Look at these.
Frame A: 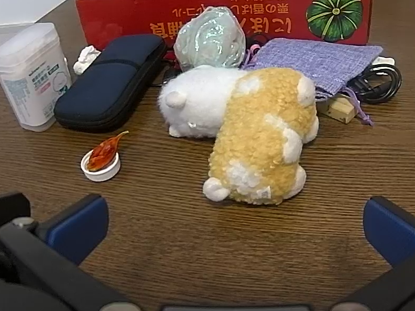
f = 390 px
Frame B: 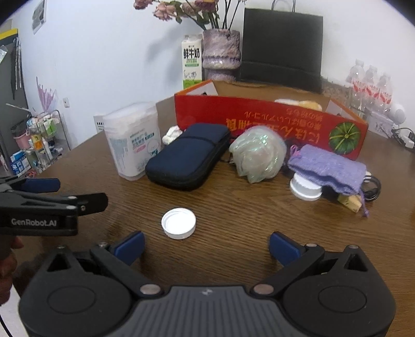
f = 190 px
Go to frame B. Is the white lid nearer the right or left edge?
right
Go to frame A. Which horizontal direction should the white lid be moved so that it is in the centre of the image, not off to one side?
right
